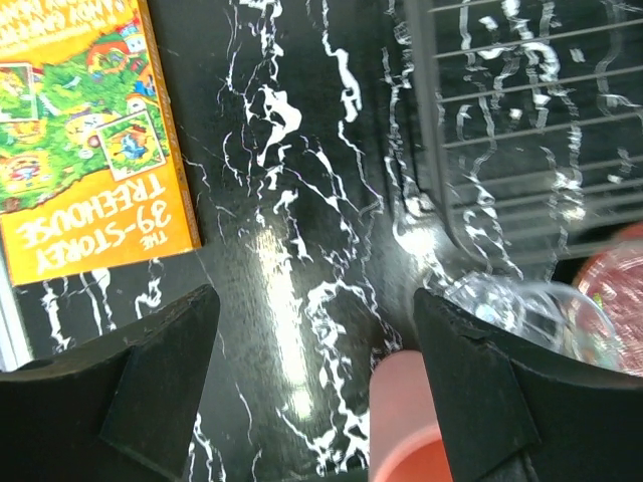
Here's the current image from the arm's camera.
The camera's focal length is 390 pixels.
How deep is the book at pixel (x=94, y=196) relative to the fingertips, in the gripper's pointing direction in millimeters?
122
Which way is the book, left or right of the gripper jaws?
left
